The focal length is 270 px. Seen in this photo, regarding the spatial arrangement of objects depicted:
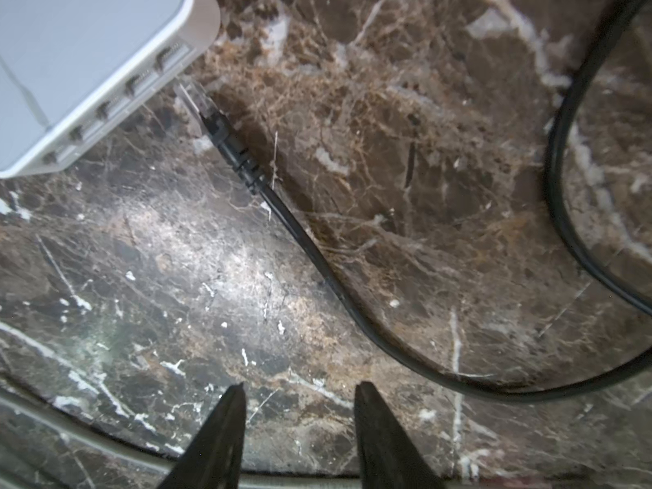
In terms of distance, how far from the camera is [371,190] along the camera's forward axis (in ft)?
0.384

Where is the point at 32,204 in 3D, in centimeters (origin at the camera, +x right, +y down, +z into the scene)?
(-13.8, -1.8, 11.6)

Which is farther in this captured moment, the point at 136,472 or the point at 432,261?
the point at 136,472

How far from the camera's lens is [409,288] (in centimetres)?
13.2

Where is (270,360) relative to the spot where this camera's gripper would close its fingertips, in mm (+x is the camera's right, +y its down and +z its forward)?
(-20, 8, 50)

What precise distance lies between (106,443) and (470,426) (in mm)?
219

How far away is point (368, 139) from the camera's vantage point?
4.36 inches

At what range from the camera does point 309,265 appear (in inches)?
5.03

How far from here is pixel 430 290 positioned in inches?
5.21

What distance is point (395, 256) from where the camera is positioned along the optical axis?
0.415 ft

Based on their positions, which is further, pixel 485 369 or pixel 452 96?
pixel 485 369

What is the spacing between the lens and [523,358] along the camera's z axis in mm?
144

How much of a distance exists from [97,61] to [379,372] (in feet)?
0.552

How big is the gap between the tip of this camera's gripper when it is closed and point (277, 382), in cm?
6.1

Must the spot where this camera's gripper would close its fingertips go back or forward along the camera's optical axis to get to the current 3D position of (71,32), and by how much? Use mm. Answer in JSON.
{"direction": "back", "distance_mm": 17}

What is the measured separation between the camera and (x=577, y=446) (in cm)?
16.3

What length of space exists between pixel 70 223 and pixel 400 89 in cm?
15.7

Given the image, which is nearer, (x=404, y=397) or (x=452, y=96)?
(x=452, y=96)

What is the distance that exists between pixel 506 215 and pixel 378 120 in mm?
65

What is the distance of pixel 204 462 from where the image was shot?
59mm

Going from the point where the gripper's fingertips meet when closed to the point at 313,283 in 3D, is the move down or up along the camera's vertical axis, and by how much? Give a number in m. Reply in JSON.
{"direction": "up", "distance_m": 0.033}

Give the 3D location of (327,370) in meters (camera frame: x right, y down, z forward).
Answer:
(0.000, 0.062, 0.146)

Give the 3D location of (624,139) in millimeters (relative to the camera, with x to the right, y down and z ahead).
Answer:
(111, -37, 113)

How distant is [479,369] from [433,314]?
0.129 ft

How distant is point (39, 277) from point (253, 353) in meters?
0.117

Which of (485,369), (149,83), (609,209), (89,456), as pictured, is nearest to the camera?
(149,83)

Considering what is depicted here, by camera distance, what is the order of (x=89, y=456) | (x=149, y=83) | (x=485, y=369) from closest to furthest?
(x=149, y=83) → (x=485, y=369) → (x=89, y=456)
